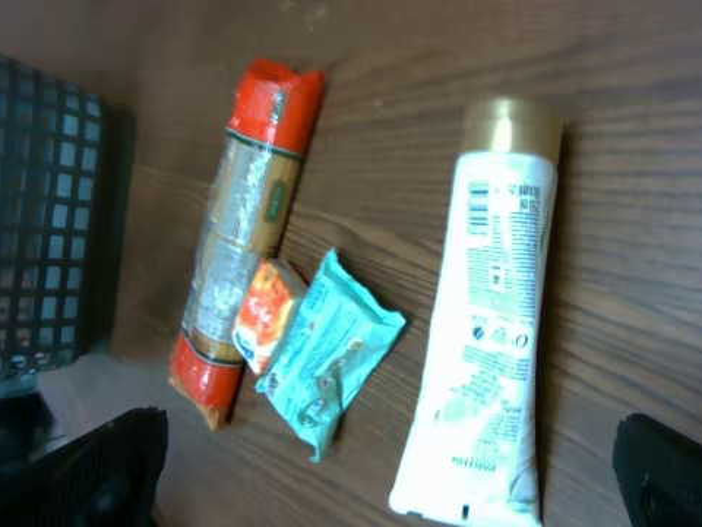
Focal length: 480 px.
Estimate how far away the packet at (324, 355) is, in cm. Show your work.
Real size ~ 6.1 cm
Opposite edges: (290, 334), (365, 381)
Apparent size = sqrt((365 - 290)**2 + (381 - 334)**2) = 89 px
Depth = focal length * real size / apparent size = 480 * 6.1 / 89 = 32.9 cm
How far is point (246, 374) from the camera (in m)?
0.412
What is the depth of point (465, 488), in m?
0.230
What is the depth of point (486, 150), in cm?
22.1
